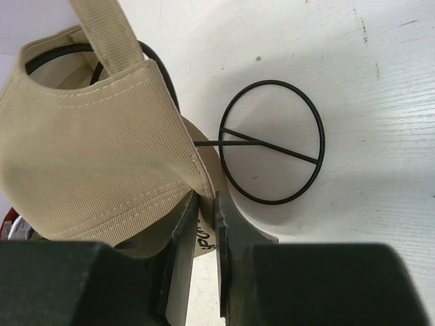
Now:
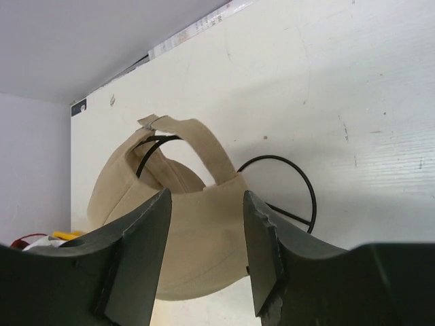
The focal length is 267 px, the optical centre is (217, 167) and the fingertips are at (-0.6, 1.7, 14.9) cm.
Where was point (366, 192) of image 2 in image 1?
[392, 112]
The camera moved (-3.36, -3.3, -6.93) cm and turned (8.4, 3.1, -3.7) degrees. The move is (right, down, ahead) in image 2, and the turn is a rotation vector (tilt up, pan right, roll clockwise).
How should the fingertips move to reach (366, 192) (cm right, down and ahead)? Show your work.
In image 1: (392, 112)
Lens distortion: small
With the camera's turn undone = (392, 112) rotated by (-8.4, -3.1, 3.7) degrees = (371, 163)
Shift in y = 163 − 192 = -29 px
Pixels from centre = 163 − 167 = -4 px
Depth = (focal length × move down − pixels from centre × move ahead) ÷ shift = (267 × (-3.3) − (-4) × (-6.93)) ÷ (-29) = (-881.1 − 27.72) ÷ (-29) = -908.82 ÷ (-29) = 31.3 cm
Right of the camera = (x − centre x) × depth ÷ focal length = (366 − 217) × 31.3 ÷ 267 = 17.5 cm
Down from the camera = (y − centre y) × depth ÷ focal length = (192 − 167) × 31.3 ÷ 267 = 2.9 cm
Offset = (right, down, depth) − fingertips = (17.5, 2.9, 31.3) − (-0.6, 1.7, 14.9) = (18.1, 1.2, 16.4) cm
Between the fingers? no
